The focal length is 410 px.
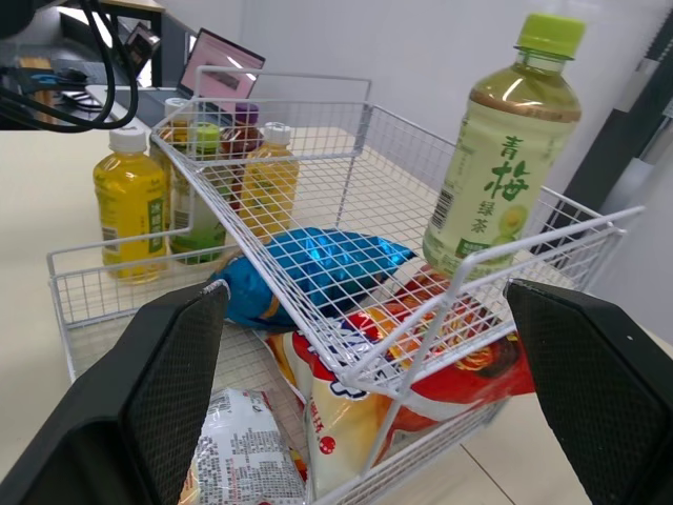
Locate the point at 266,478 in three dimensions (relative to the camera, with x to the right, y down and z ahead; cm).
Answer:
(-4.8, 15.0, 27.5)

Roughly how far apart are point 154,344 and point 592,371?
7.3 cm

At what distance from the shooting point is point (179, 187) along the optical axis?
0.431m

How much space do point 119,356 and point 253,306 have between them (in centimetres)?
29.0

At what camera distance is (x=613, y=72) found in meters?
0.679

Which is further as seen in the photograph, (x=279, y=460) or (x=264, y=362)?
(x=264, y=362)

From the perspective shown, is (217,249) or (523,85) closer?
(523,85)

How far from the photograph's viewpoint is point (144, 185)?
0.393m

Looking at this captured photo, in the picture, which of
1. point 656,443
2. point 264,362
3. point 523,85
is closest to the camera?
point 656,443

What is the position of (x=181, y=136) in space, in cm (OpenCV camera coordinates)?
(-13.9, -10.6, 36.6)

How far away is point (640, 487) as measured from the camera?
0.205ft

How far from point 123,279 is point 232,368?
0.531 ft

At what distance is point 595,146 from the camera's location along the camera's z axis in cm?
70.1

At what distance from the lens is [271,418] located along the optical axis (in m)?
0.313

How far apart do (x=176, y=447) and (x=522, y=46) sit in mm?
234

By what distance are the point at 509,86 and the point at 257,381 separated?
30.8cm

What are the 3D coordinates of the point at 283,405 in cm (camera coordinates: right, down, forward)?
(-4.7, 12.9, 35.3)

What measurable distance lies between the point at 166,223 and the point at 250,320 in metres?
0.170

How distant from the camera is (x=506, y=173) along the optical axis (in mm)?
222

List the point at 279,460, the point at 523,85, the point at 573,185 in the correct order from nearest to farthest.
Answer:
the point at 523,85 < the point at 279,460 < the point at 573,185

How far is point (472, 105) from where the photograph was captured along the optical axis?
22.2 cm

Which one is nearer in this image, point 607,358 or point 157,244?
point 607,358

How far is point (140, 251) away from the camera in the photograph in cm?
42.3
